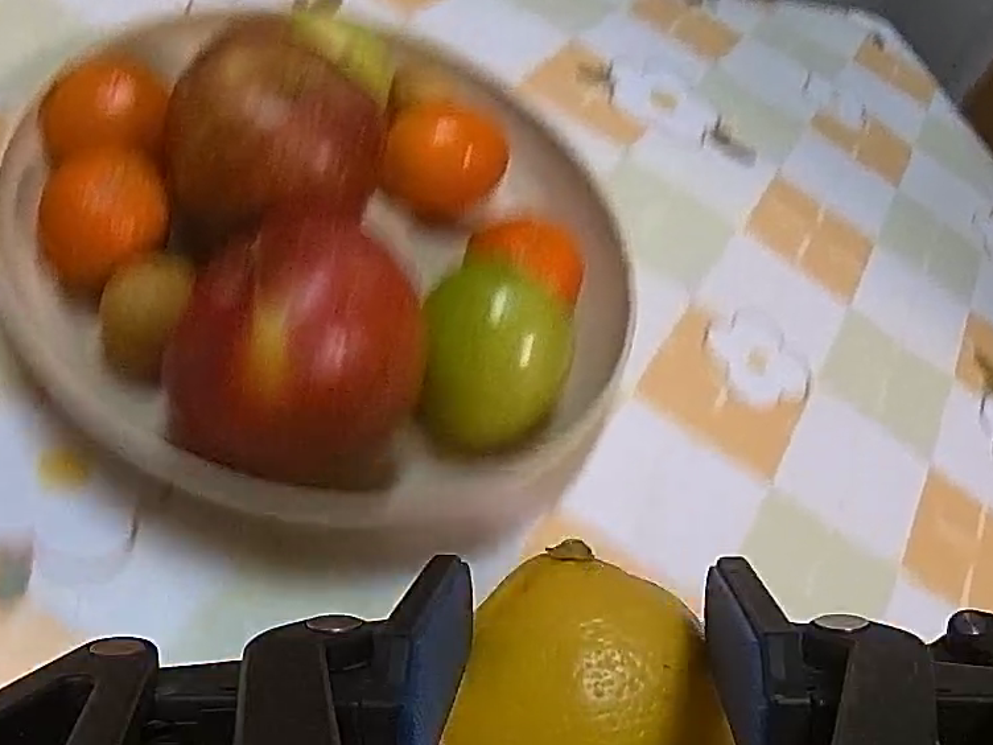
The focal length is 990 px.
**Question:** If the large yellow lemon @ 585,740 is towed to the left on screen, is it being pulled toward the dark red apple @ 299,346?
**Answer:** yes

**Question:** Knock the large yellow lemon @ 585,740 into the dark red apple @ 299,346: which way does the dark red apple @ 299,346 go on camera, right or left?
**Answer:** left

